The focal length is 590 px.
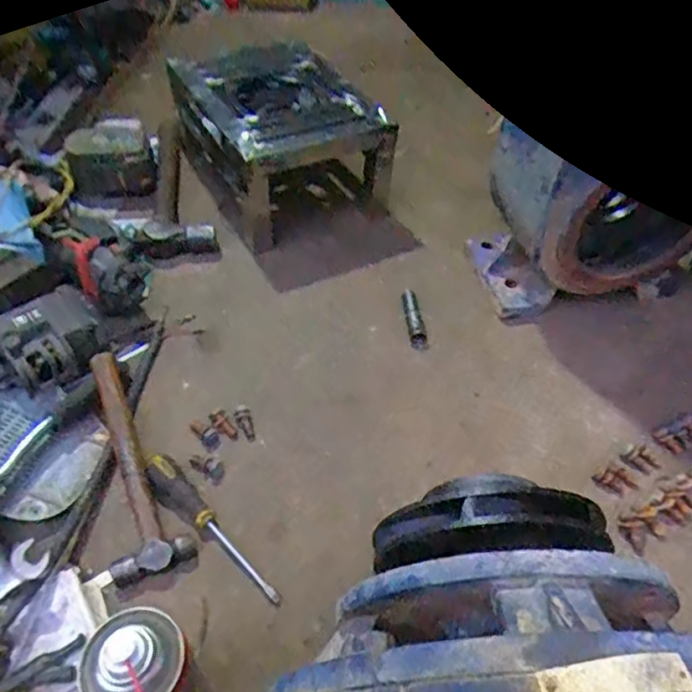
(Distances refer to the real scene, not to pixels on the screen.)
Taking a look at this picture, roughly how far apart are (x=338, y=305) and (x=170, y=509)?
1.117ft

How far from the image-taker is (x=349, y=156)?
0.883m

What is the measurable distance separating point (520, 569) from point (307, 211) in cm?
64.9

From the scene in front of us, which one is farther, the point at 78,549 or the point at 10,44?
the point at 10,44

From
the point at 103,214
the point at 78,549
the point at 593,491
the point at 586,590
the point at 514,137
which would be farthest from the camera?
the point at 103,214

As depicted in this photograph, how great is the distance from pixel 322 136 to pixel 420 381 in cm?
36.8

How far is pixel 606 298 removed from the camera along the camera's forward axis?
2.654 feet

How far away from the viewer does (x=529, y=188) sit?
2.244 feet

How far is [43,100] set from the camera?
0.929m

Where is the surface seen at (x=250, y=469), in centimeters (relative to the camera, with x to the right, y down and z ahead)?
(-10.0, 13.1, 62.4)

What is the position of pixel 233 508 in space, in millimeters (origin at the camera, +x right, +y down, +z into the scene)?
(-114, 164, 595)

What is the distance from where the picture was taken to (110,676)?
0.357 meters

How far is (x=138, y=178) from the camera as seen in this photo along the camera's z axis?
2.810 feet

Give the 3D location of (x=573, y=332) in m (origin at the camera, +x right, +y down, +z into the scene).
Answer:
(0.301, -0.018, 0.782)

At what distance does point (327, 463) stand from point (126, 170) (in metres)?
0.521

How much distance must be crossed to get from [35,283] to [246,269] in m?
0.256

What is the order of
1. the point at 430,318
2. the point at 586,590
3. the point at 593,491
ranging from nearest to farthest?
the point at 586,590
the point at 593,491
the point at 430,318

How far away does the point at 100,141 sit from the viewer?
86.3 cm

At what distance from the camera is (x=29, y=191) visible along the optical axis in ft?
2.273

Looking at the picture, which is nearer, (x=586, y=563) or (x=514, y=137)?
(x=586, y=563)

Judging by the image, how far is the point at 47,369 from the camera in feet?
2.109

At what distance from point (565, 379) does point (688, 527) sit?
0.677ft

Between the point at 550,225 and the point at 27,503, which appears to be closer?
the point at 27,503
